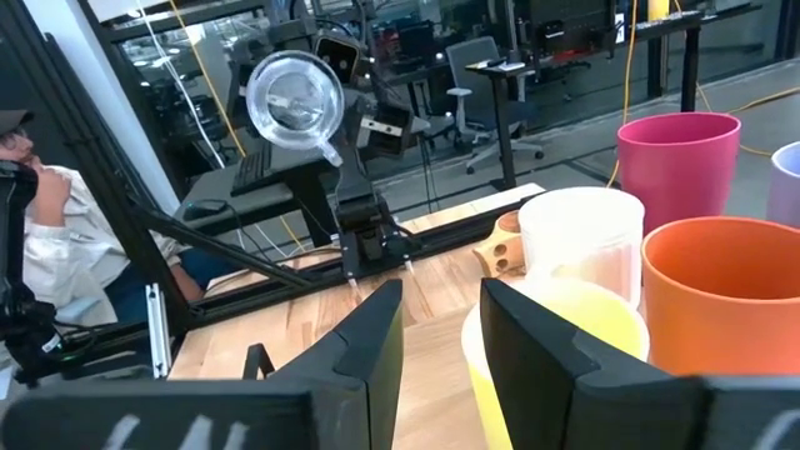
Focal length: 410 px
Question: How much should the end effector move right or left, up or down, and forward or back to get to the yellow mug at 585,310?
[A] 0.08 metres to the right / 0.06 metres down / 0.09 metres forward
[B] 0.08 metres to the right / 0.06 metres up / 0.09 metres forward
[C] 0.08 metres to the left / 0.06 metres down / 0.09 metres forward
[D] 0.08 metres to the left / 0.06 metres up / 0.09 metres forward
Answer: [A] 0.08 metres to the right / 0.06 metres down / 0.09 metres forward

